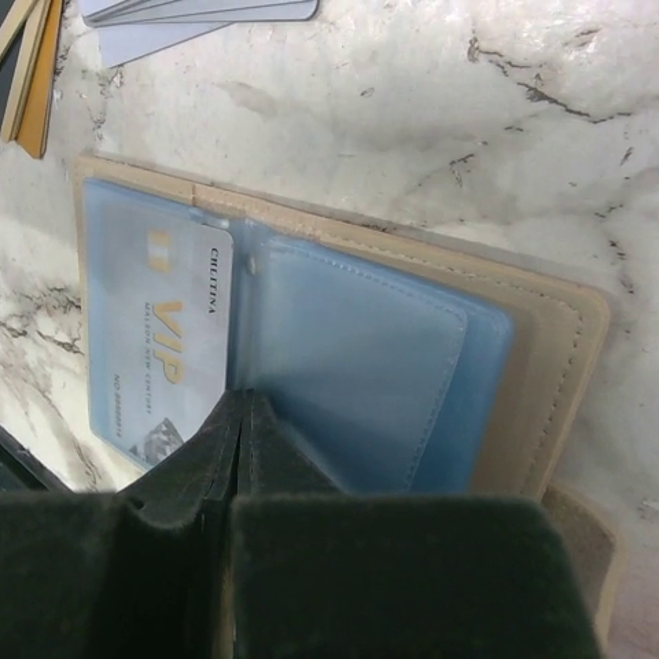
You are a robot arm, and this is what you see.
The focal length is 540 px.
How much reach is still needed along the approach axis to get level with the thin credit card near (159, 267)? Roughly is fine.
That'd be 0.03 metres.
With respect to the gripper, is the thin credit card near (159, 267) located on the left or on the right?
Left, I think.
